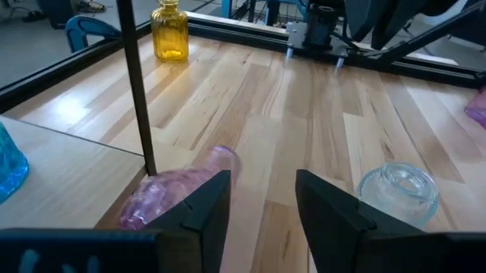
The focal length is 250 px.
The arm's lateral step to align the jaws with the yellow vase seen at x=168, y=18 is 0.139 m to the left.
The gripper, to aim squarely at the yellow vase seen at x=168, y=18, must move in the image up.
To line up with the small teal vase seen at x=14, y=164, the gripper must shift left.
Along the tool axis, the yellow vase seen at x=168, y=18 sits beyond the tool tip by 0.355 m.
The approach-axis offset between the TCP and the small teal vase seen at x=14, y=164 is 0.050 m.
